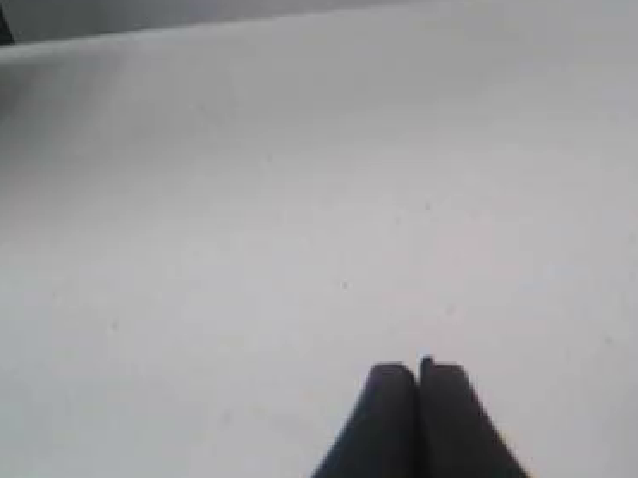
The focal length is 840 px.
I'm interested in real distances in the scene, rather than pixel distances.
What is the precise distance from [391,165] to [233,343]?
0.162 m

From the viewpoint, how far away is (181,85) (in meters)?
0.637

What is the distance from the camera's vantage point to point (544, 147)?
0.495 metres

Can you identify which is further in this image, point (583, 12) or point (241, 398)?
point (583, 12)

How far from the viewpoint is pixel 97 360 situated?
40.4 centimetres

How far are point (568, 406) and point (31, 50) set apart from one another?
564 millimetres

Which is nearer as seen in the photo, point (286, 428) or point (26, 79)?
point (286, 428)

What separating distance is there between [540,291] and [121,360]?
0.196m

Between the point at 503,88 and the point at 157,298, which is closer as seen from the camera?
the point at 157,298

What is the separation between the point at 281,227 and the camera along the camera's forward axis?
1.538 feet

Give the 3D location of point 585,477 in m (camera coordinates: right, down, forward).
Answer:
(0.098, 0.087, 0.308)

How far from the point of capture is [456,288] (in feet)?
1.329

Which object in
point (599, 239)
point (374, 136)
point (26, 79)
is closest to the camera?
point (599, 239)

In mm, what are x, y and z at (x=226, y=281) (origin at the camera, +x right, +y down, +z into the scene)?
(-47, 21, 438)

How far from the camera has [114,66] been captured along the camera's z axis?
2.234ft

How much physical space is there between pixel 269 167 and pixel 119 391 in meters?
0.185

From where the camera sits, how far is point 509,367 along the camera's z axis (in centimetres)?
35.8

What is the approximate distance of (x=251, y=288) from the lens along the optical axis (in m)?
0.429

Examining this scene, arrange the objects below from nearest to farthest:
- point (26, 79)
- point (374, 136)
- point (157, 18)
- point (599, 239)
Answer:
point (599, 239) → point (374, 136) → point (26, 79) → point (157, 18)

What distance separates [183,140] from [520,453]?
0.331m

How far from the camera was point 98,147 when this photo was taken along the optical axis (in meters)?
0.574

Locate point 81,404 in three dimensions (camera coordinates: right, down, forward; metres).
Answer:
(-0.101, 0.071, 0.382)

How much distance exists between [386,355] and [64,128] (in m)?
0.332
